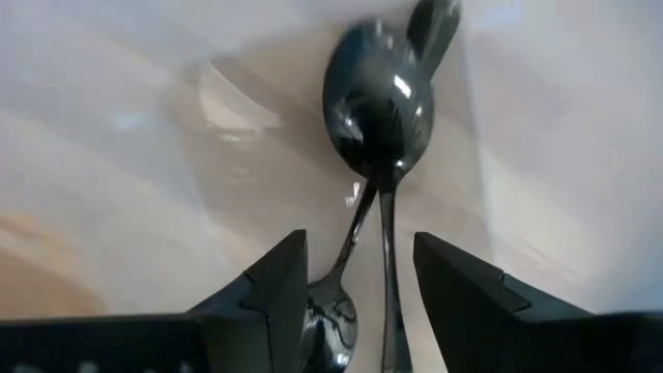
tool tip to the handle at pixel (436, 36): 81 mm
